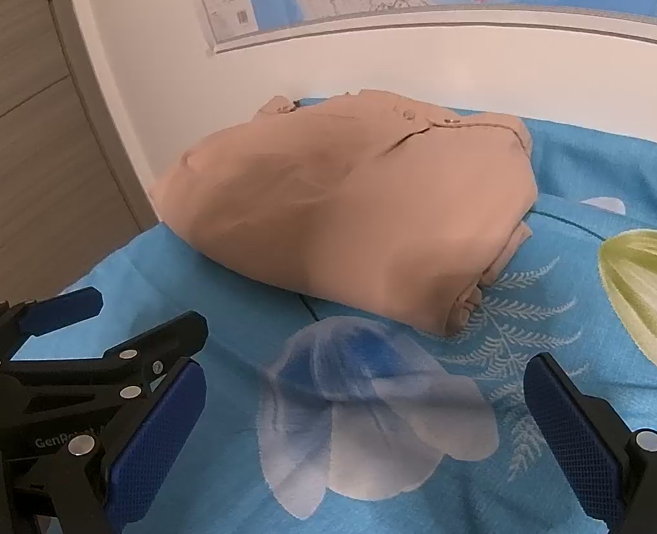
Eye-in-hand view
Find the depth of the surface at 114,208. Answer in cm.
116.1 centimetres.
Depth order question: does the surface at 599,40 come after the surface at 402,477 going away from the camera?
Yes.
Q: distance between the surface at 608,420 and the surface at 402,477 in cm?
12.3 centimetres.
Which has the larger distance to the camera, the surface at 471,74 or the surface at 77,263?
The surface at 77,263.
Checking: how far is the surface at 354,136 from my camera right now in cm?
33.4 centimetres.
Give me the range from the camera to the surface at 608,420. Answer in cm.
6.9 centimetres.
